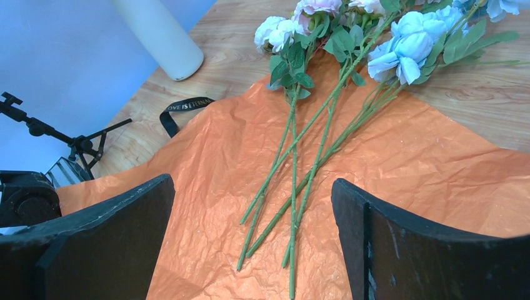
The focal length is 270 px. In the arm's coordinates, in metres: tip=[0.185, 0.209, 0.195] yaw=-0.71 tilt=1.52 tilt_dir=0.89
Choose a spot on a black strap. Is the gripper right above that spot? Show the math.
Black strap: pixel (194, 103)
Going straight down, the gripper lands at: (329, 258)
Offset right in the image ~ -0.228 m
Offset up in the image ~ 0.320 m
Image right, in the arm's axes = (cos(yaw), sin(yaw)) = (cos(-0.71), sin(-0.71)) = (0.758, -0.652)
Image up, in the arm's axes = (-sin(yaw), cos(yaw)) = (0.652, 0.758)
Move = offset right * image right + offset up * image up = -0.228 * (0.758, -0.652) + 0.320 * (0.652, 0.758) = (0.036, 0.391) m
Goal = tip + move = (0.185, 0.209) + (0.036, 0.391) = (0.221, 0.600) m
Length of the move = sqrt(0.036**2 + 0.391**2) = 0.393 m
Lined up (within 0.02 m)? 0.393 >= 0.02, so no
